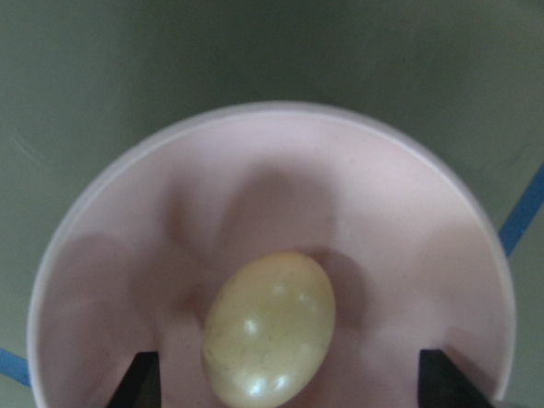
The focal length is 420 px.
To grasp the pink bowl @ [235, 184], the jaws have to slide left.
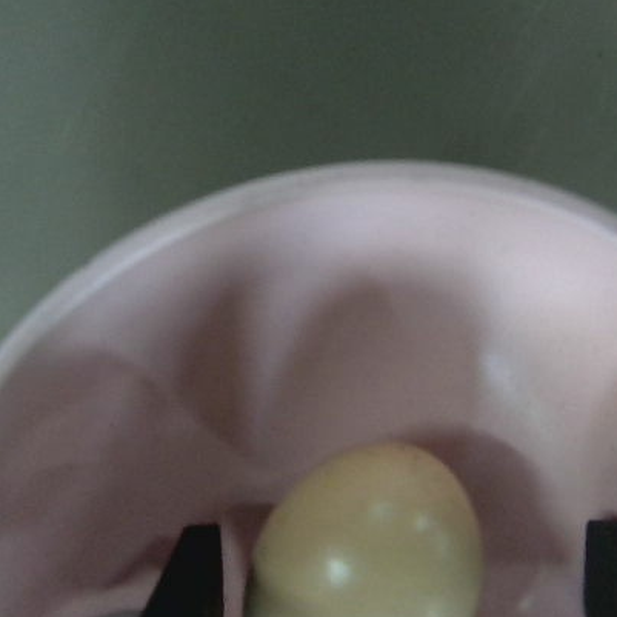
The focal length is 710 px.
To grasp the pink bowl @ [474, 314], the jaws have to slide right.
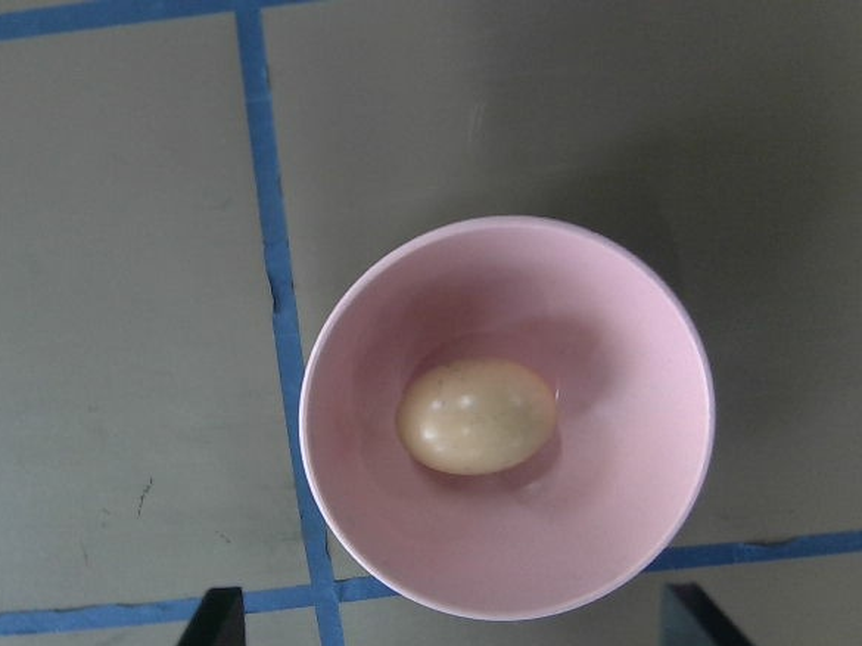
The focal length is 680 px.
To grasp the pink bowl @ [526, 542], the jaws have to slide right.
